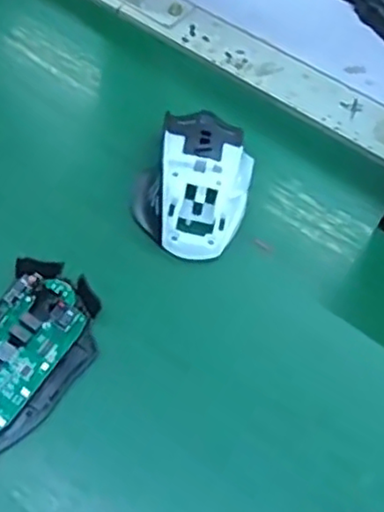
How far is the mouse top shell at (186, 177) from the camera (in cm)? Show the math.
Edges: (221, 119), (171, 255)
Real size ≈ 9.6 cm
Apparent size = √((221 − 171)² + (255 − 119)²) = 145 px
Focal length ≈ 660 px
Depth = focal length × real size ÷ apparent size = 660 × 9.6 ÷ 145 = 43.7 cm
